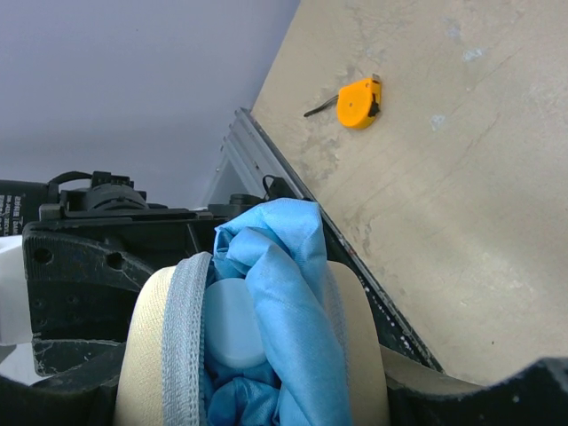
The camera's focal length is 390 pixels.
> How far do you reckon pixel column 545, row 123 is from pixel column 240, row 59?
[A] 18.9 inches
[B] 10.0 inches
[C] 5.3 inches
[A]
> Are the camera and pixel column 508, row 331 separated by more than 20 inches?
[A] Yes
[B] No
[B]
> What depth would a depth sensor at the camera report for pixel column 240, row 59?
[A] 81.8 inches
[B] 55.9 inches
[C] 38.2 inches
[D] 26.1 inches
[D]
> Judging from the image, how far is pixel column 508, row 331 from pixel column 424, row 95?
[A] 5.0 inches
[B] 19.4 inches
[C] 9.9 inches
[C]
